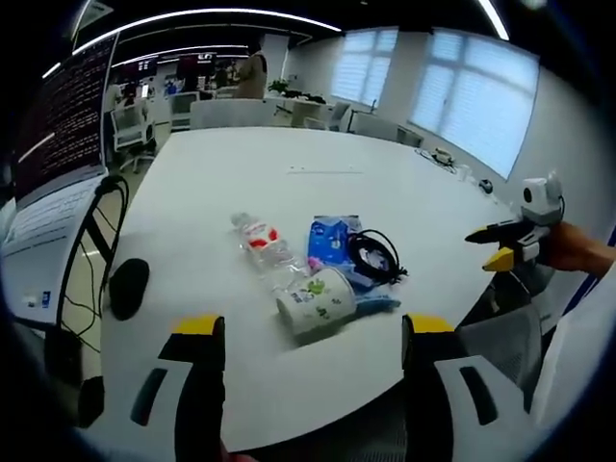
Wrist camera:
table visible? (Y/N)
Y
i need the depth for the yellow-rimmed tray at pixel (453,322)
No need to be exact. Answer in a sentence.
I can't answer that: there isn't a yellow-rimmed tray in the photo.
What is the depth separation between the spot at pixel (445,332) and the spot at pixel (315,181), the farther of the two? No need to be exact. Answer in a sentence.
Measured from the camera, the spot at pixel (315,181) sits behind the spot at pixel (445,332) by 506 mm.
How far into the scene is the spot at pixel (242,110), counting from the camera? No need to be exact. Answer in a sentence.
The spot at pixel (242,110) lies at roughly 960 mm from the camera.
